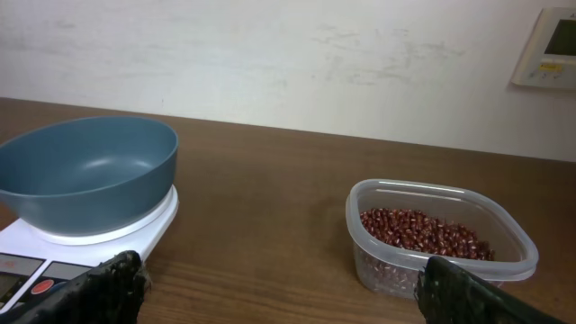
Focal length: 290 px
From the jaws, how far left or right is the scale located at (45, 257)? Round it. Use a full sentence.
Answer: Seen from the wrist camera, the scale located at (45, 257) is offset from the fingertips by 23 cm to the left.
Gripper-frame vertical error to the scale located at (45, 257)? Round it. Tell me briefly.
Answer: Move the gripper 12 cm down.
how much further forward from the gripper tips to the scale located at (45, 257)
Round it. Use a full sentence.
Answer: Measured along the approach axis, the fingertips are short of the scale located at (45, 257) by 14 cm.
